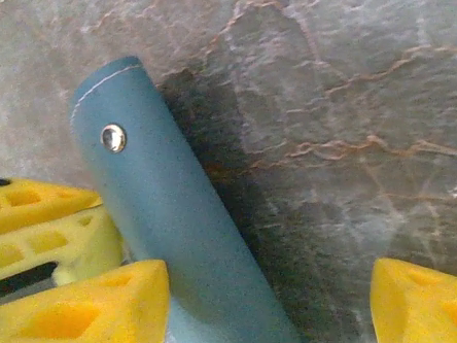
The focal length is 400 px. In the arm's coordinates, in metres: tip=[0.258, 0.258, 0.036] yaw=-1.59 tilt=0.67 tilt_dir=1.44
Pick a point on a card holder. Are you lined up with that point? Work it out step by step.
Card holder: at (171, 212)
Spot straight below the gripper: (269, 277)
Error right in the picture: about -0.020 m
Error up in the picture: about 0.016 m
Picture right, in the arm's axes = (cos(yaw), sin(yaw)) = (cos(-1.59), sin(-1.59)) = (-0.019, -1.000)
Picture up, in the arm's axes = (-sin(yaw), cos(yaw)) = (1.000, -0.019)
Move = error right * picture right + error up * picture up = -0.020 * (-0.019, -1.000) + 0.016 * (1.000, -0.019) = (0.016, 0.020) m
Target = tip + move = (0.258, 0.258) + (0.016, 0.020) = (0.274, 0.278) m
Distance to move = sqrt(0.016^2 + 0.020^2) = 0.026 m
Lined up (within 0.02 m)? 0.026 >= 0.02, so no
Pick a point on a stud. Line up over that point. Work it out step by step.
Stud: at (112, 137)
Spot straight below the gripper: (269, 277)
Error right in the picture: about -0.036 m
Error up in the picture: about 0.031 m
Picture right, in the arm's axes = (cos(yaw), sin(yaw)) = (cos(-1.59), sin(-1.59)) = (-0.019, -1.000)
Picture up, in the arm's axes = (-sin(yaw), cos(yaw)) = (1.000, -0.019)
Move = error right * picture right + error up * picture up = -0.036 * (-0.019, -1.000) + 0.031 * (1.000, -0.019) = (0.032, 0.035) m
Target = tip + move = (0.258, 0.258) + (0.032, 0.035) = (0.290, 0.293) m
Distance to move = sqrt(0.032^2 + 0.035^2) = 0.047 m
Lined up already (within 0.02 m)? 0.047 >= 0.02, so no
